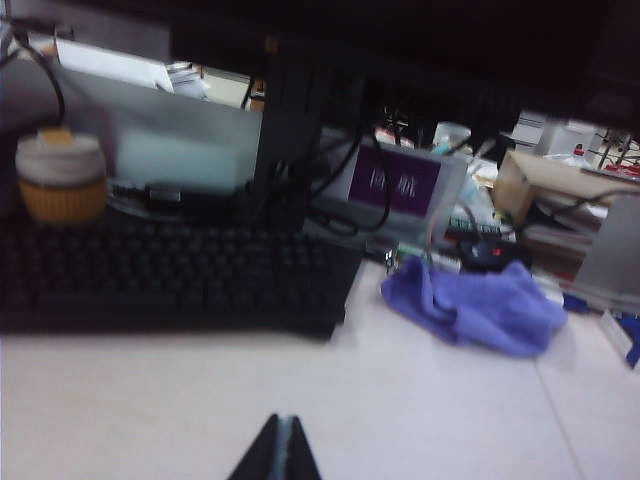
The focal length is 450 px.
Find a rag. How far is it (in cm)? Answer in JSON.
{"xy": [468, 306], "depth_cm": 55.3}
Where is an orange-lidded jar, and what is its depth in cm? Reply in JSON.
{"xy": [60, 177], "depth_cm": 46.6}
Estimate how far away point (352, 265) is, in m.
0.61
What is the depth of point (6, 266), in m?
0.42
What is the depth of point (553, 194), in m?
0.67
